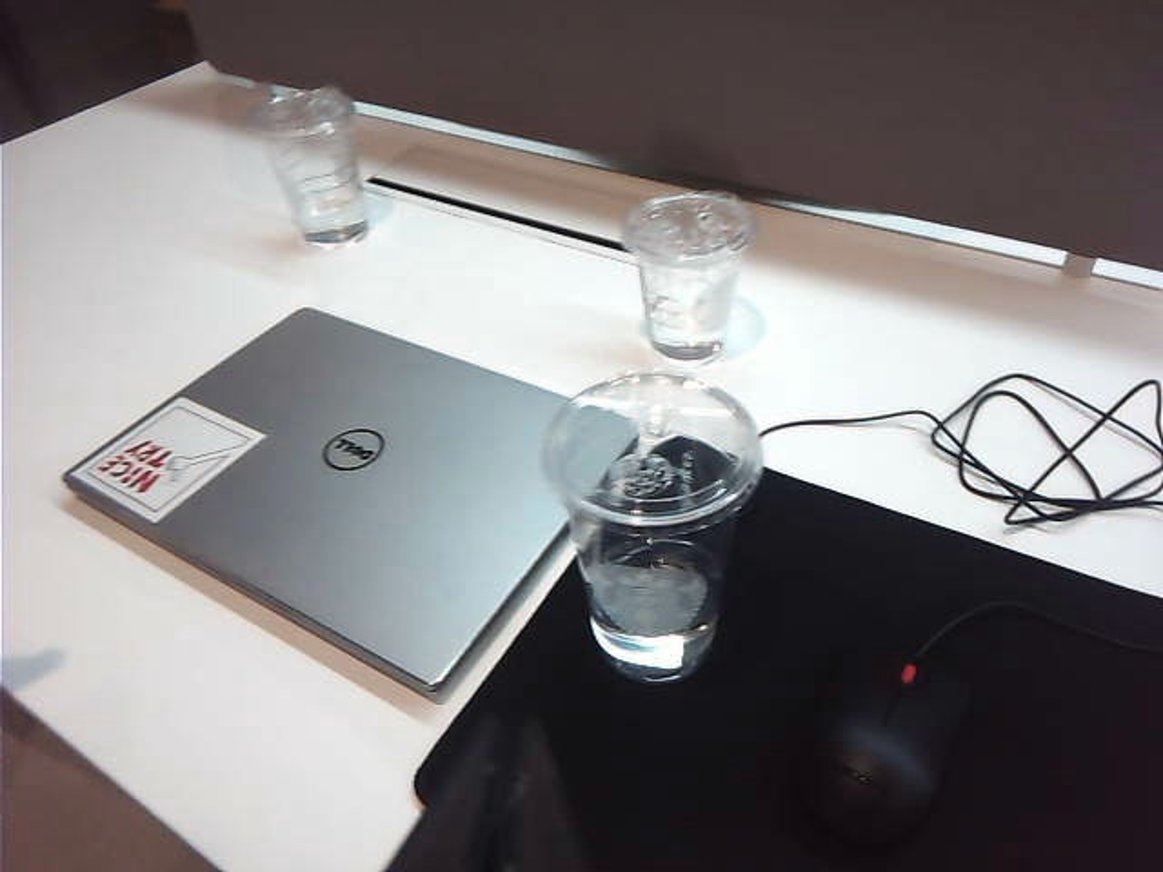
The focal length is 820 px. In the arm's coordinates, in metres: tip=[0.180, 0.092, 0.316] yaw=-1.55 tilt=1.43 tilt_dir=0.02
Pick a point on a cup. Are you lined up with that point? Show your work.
Cup: at (653, 520)
Going straight down, the gripper lands: below the image
Gap right in the image ≈ 0.025 m
Gap up in the image ≈ 0.184 m
Image right, in the arm's axes = (cos(yaw), sin(yaw)) = (cos(-1.55), sin(-1.55)) = (0.021, -1.000)
Image up, in the arm's axes = (-sin(yaw), cos(yaw)) = (1.000, 0.021)
Move = gap right × image right + gap up × image up = 0.025 × (0.021, -1.000) + 0.184 × (1.000, 0.021) = (0.185, -0.021) m
Target = tip + move = (0.180, 0.092) + (0.185, -0.021) = (0.365, 0.071) m
Length of the move = √(0.185² + (-0.021)²) = 0.186 m
Lined up (within 0.02 m)? 0.186 ≥ 0.02, so no
